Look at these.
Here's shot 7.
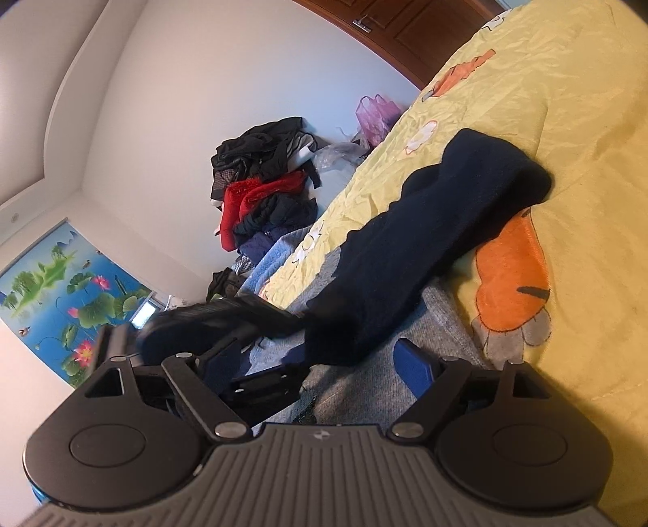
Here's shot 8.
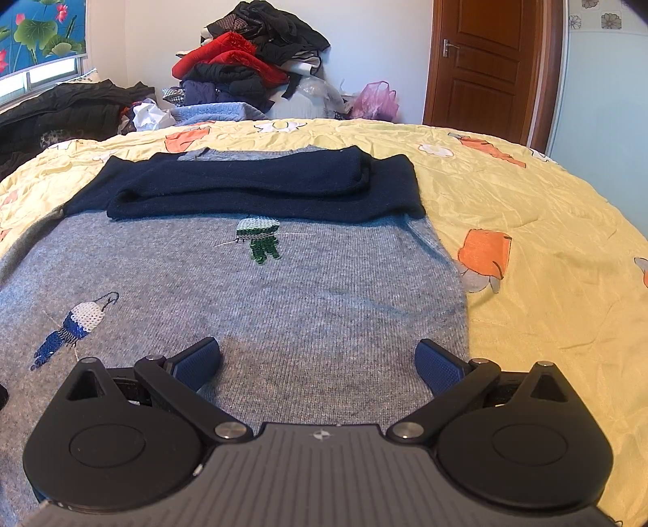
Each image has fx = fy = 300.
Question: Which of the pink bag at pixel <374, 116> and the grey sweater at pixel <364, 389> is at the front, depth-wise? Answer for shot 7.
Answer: The grey sweater

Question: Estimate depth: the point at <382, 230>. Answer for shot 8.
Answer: 23cm

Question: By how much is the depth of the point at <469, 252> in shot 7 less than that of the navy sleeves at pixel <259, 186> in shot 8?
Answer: 11cm

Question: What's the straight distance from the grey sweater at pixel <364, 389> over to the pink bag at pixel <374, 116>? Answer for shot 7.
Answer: 187cm

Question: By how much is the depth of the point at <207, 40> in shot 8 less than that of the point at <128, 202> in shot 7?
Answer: 115cm

